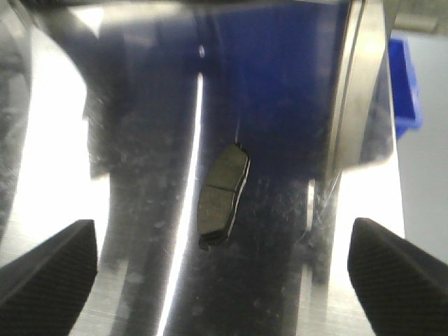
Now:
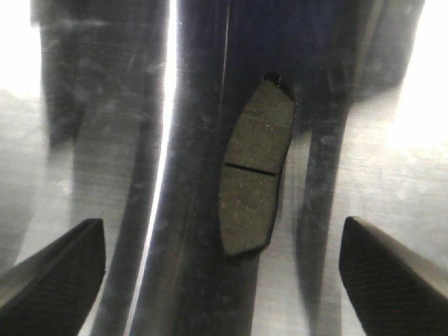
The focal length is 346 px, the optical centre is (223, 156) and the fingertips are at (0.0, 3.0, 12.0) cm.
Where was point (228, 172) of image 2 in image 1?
[205, 188]
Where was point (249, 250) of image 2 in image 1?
[214, 232]
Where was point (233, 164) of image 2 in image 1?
[208, 184]
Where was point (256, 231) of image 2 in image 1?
[219, 220]
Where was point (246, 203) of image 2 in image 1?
[214, 205]
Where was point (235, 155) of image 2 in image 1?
[210, 180]
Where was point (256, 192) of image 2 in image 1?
[221, 199]
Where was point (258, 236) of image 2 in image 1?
[220, 223]
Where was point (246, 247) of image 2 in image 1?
[211, 229]
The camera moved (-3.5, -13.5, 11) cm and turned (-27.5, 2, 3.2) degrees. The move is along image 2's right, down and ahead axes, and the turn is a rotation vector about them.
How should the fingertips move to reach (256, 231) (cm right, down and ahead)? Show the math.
Same point in image 1: (219, 220)
Lens distortion: small
Without the rotation = (219, 220) rotated by (27.5, -2, -3.2) degrees = (205, 51)
Parallax in y = 51 − 231 = -180 px
Pixels from centre = 51 − 156 = -105 px
Depth = (focal length × move down − pixels from centre × move ahead) ÷ parallax = (346 × (-13.5) − (-105) × 11) ÷ (-180) = (-4671 − (-1155)) ÷ (-180) = -3516 ÷ (-180) = 19.5 cm
Right of the camera = (x − centre x) × depth ÷ focal length = (256 − 223) × 19.5 ÷ 346 = 1.9 cm
Down from the camera = (y − centre y) × depth ÷ focal length = (231 − 156) × 19.5 ÷ 346 = 4.2 cm
Offset = (right, down, depth) − fingertips = (1.9, 4.2, 19.5) − (0.0, 3.0, 12.0) = (1.9, 1.2, 7.5) cm
Between the fingers? no
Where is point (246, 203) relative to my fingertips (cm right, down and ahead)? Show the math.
Same point in image 1: (214, 205)
Lens distortion: small
Without the rotation = (214, 205) rotated by (27.5, -2, -3.2) degrees = (199, 35)
Parallax in y = 35 − 203 = -168 px
Pixels from centre = 35 − 156 = -121 px
Depth = (focal length × move down − pixels from centre × move ahead) ÷ parallax = (346 × (-13.5) − (-121) × 11) ÷ (-168) = (-4671 − (-1331)) ÷ (-168) = -3340 ÷ (-168) = 19.9 cm
Right of the camera = (x − centre x) × depth ÷ focal length = (246 − 223) × 19.9 ÷ 346 = 1.3 cm
Down from the camera = (y − centre y) × depth ÷ focal length = (203 − 156) × 19.9 ÷ 346 = 2.7 cm
Offset = (right, down, depth) − fingertips = (1.3, 2.7, 19.9) − (0.0, 3.0, 12.0) = (1.3, -0.3, 7.9) cm
Between the fingers? no
